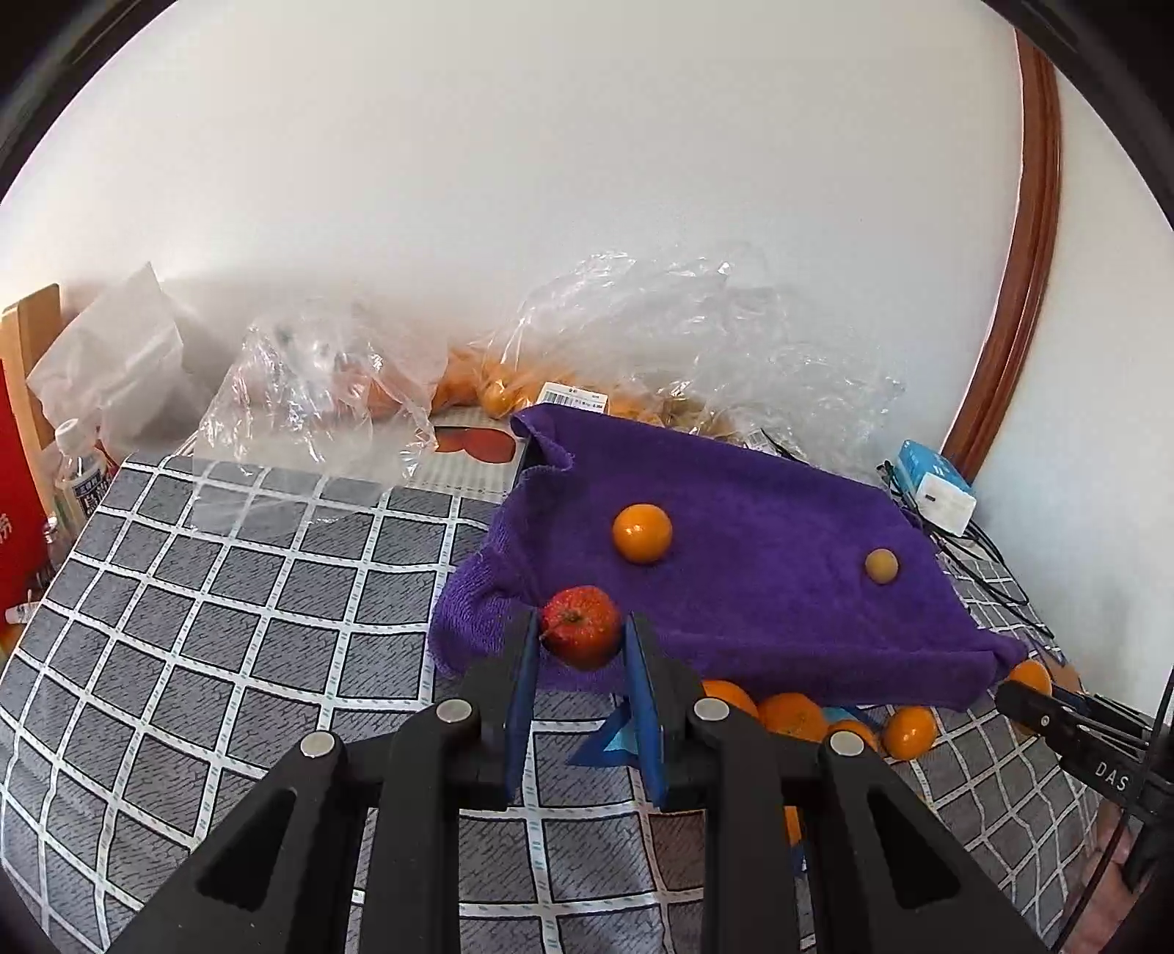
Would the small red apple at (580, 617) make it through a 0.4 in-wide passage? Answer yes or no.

No

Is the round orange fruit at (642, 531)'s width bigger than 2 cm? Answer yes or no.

Yes

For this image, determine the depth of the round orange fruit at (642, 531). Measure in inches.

Approx. 9.6 in

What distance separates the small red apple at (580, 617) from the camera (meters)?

Approx. 0.112 m

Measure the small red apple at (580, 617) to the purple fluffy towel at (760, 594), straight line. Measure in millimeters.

Approx. 181 mm

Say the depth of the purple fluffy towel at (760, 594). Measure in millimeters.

Approx. 256 mm

